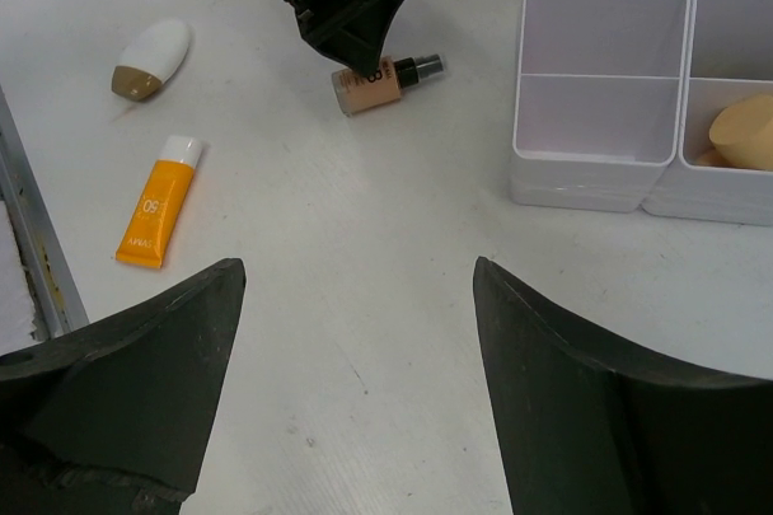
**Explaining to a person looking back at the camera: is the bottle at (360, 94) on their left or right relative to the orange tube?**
left

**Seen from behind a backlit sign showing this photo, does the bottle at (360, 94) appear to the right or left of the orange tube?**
left

